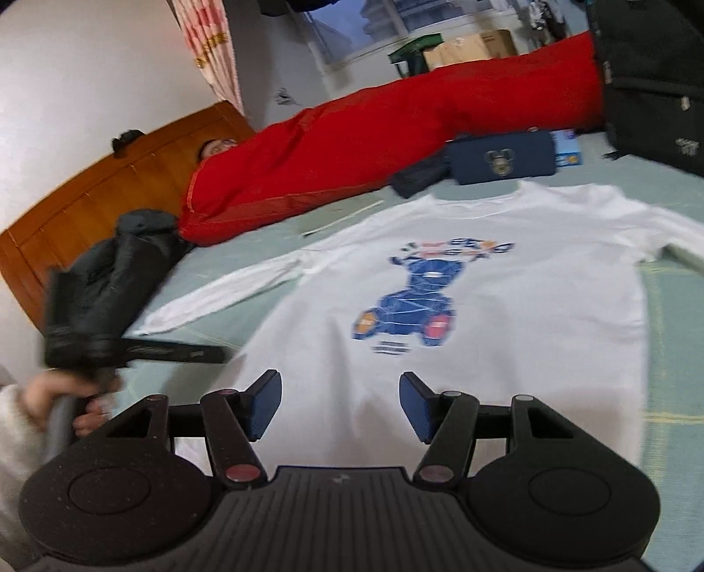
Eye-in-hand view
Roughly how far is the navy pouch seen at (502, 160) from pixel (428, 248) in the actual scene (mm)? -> 255 mm
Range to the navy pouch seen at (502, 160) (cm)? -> 46.6 cm
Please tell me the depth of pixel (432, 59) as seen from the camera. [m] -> 1.402 m
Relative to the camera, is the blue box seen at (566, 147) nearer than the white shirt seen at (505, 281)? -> no
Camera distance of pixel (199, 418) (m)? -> 0.083 m
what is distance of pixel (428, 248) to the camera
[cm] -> 38.1 cm
